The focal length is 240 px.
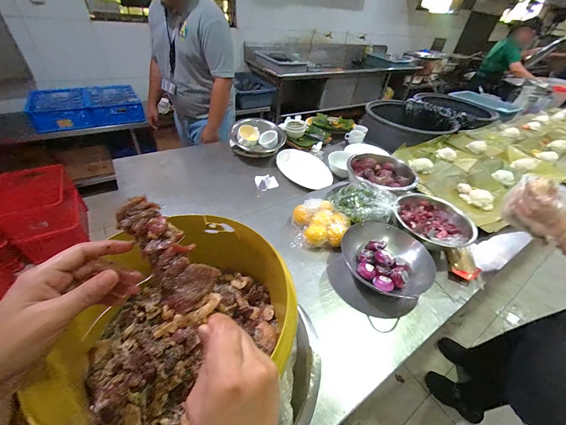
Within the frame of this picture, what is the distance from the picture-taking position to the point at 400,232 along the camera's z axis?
0.750 meters

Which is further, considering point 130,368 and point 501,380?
point 501,380

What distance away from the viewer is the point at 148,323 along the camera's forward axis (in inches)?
13.78

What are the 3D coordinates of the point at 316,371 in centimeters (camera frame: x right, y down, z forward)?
(5.7, 27.5, 41.9)

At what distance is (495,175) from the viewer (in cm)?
120.7

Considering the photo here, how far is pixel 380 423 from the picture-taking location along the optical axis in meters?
1.160

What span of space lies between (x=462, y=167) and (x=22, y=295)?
1594mm

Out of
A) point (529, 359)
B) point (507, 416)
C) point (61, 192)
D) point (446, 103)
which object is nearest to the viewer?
point (529, 359)

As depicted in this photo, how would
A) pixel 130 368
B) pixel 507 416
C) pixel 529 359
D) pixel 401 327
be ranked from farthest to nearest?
pixel 507 416 → pixel 529 359 → pixel 401 327 → pixel 130 368

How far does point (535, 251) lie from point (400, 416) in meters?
1.890

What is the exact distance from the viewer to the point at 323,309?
2.066ft

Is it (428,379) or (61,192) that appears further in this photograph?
(61,192)

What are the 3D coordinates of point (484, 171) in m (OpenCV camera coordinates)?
(1.026, -0.210, 1.236)

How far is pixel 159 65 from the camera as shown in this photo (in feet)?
5.153

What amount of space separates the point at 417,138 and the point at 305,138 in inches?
33.55

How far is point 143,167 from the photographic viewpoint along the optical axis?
1.125 m

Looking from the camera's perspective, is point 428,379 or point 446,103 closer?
point 428,379

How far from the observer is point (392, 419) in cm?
117.4

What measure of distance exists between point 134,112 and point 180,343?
2.318m

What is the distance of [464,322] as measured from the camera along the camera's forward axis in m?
1.526

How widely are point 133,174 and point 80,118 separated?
1106 millimetres

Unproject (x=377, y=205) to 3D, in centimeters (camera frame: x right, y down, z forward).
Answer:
(30.5, -2.2, 78.6)

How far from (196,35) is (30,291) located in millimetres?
1565
